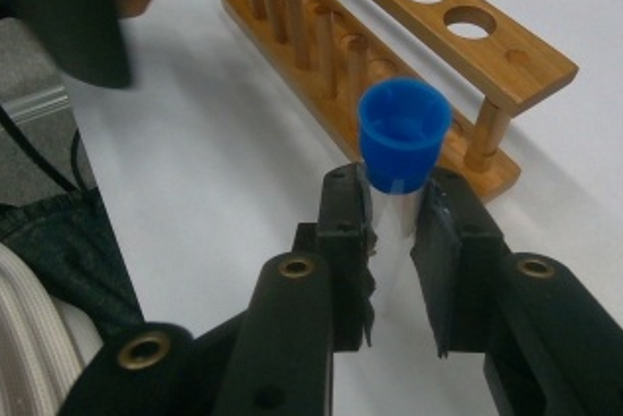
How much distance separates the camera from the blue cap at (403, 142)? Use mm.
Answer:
63 mm
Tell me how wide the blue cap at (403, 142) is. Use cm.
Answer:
1.3 cm
